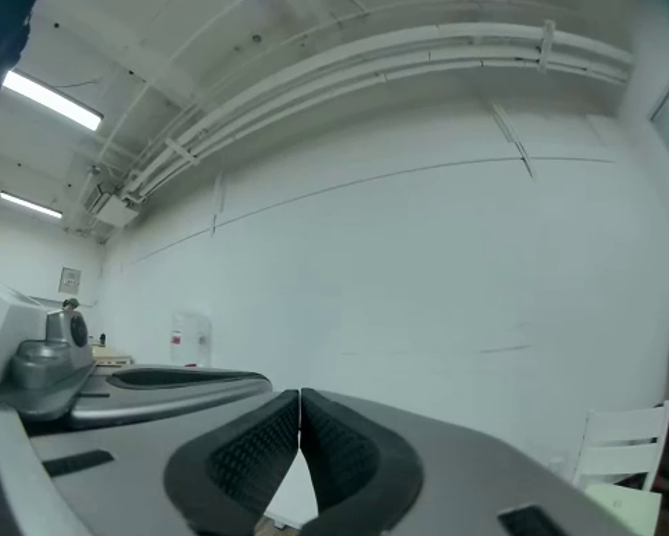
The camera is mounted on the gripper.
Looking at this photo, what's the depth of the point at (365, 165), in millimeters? Close to 1401 mm.
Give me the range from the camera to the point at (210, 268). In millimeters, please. 1678 mm from the camera.
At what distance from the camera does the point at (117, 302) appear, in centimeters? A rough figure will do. I'd say 240 cm.
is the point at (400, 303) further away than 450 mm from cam Yes
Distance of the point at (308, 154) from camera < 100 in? Yes
